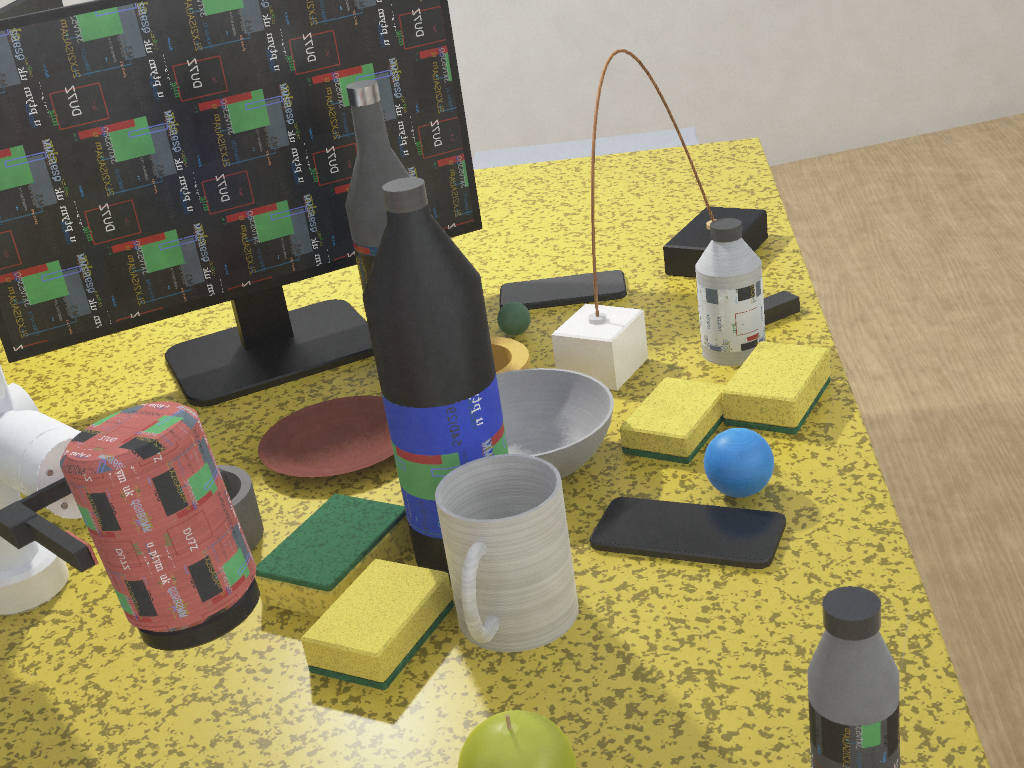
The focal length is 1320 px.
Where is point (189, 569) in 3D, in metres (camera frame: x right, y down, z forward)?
(-0.196, 0.113, 0.805)

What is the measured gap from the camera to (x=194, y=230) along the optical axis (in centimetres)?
137.8

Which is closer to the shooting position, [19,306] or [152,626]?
[152,626]

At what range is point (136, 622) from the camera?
825mm

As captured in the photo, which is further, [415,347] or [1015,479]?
[1015,479]

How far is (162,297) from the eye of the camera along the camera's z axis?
139.0 centimetres

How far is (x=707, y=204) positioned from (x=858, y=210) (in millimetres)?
2077

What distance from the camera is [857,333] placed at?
2.832 meters

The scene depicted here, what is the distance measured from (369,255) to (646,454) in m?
0.350

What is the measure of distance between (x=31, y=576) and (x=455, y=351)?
0.408 m

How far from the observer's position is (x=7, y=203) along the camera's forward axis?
129.2 cm

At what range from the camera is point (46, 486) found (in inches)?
36.61

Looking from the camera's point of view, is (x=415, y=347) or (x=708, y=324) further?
(x=708, y=324)

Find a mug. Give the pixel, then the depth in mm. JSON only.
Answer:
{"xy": [508, 551], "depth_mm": 908}

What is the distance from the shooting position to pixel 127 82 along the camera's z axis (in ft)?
4.253

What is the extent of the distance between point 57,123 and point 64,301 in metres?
0.182

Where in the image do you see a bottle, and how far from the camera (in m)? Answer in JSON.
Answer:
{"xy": [853, 686], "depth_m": 0.698}

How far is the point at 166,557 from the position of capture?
0.797m

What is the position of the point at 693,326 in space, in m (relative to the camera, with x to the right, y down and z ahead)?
(0.190, -0.060, 1.386)
